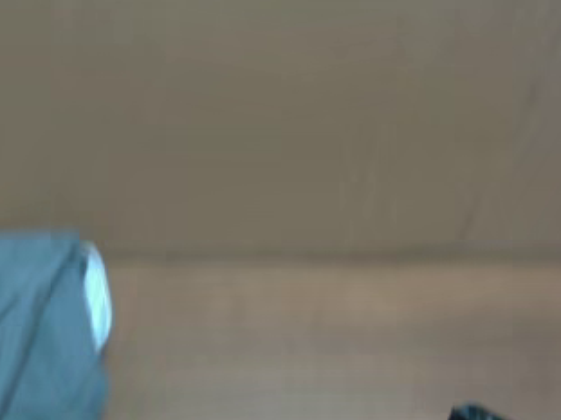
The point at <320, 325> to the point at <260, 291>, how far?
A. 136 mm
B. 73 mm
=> B. 73 mm
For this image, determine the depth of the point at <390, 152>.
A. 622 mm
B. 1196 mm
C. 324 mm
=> A. 622 mm
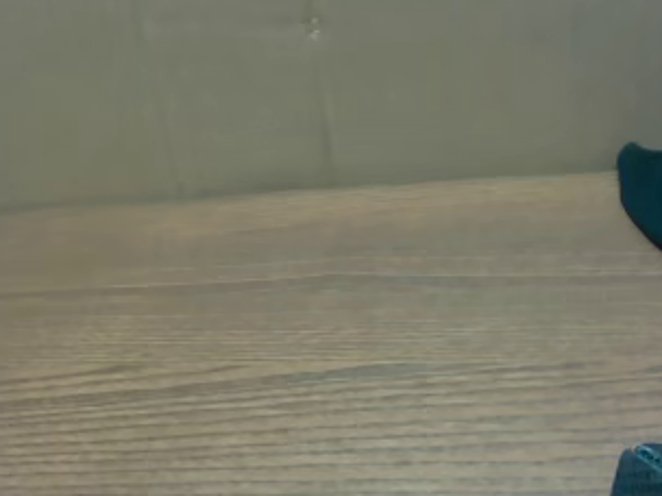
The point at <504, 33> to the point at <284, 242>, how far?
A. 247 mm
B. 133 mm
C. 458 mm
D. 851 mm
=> A. 247 mm
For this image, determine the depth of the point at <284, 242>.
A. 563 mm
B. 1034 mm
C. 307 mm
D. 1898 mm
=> A. 563 mm
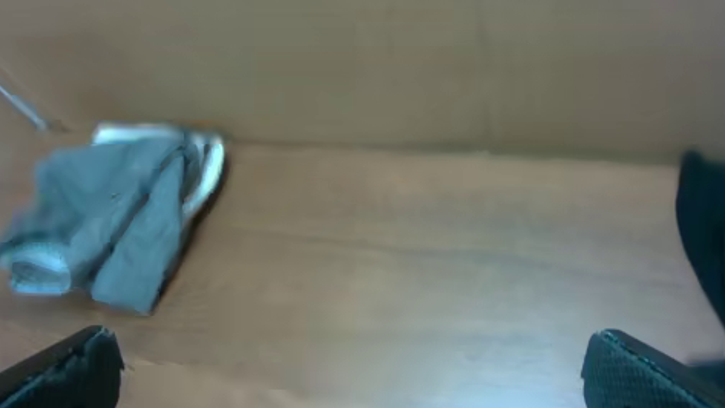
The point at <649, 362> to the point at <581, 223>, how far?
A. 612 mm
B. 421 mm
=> A. 612 mm
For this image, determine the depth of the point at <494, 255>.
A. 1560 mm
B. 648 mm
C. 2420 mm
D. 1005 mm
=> B. 648 mm
